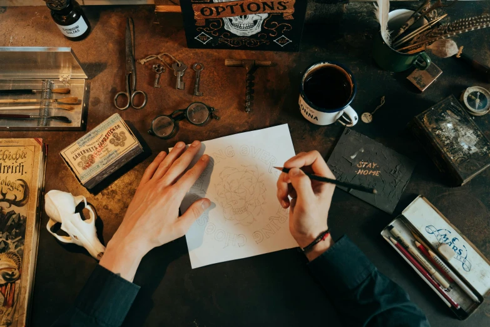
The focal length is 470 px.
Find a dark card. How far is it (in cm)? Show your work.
Location: (371, 169)
Edges: (336, 143), (402, 192)
Apparent size = √((402 - 336)² + (192 - 143)²) = 82 px
Actual size ≈ 14.8 cm
Depth = focal length · actual size / apparent size = 470 · 14.8 / 82 = 84.8 cm
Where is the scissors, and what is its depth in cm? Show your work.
Location: (130, 71)
Edges: (129, 17), (131, 106)
Apparent size = √((131 - 129)² + (106 - 17)²) = 89 px
Actual size ≈ 16.8 cm
Depth = focal length · actual size / apparent size = 470 · 16.8 / 89 = 88.7 cm
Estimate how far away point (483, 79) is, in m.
0.88
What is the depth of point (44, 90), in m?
0.87
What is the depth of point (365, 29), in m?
0.92
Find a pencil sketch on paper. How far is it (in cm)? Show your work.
Location: (240, 198)
Edges: (220, 261), (261, 129)
Apparent size = √((261 - 220)² + (261 - 129)²) = 138 px
Actual size ≈ 24.7 cm
Depth = focal length · actual size / apparent size = 470 · 24.7 / 138 = 84.1 cm
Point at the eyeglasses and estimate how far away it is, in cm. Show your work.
Location: (173, 119)
Edges: (148, 131), (214, 108)
Apparent size = √((214 - 148)² + (131 - 108)²) = 70 px
Actual size ≈ 12.9 cm
Depth = focal length · actual size / apparent size = 470 · 12.9 / 70 = 86.6 cm
